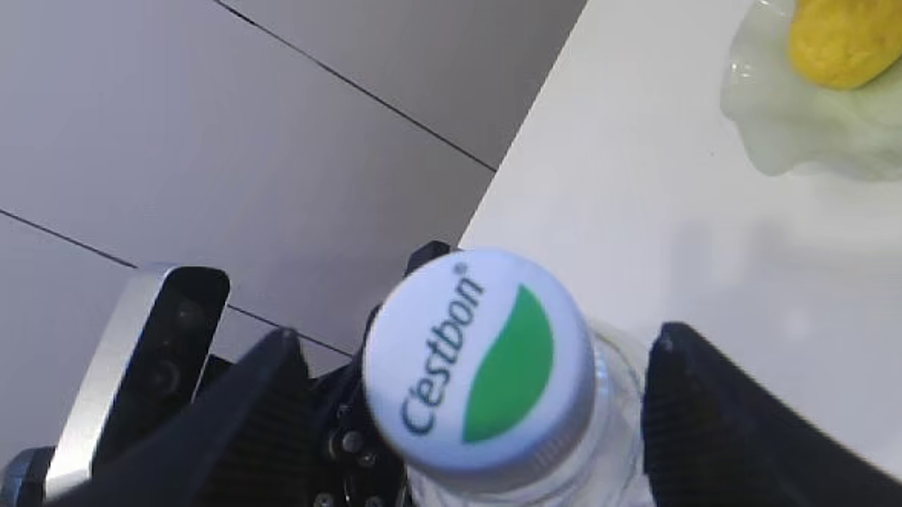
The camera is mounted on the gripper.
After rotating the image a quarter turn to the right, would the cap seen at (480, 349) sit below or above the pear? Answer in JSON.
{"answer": "above"}
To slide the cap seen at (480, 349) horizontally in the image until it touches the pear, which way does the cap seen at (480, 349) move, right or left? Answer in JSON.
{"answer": "right"}
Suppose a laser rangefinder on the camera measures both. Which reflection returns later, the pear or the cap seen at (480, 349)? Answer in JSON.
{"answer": "the pear"}
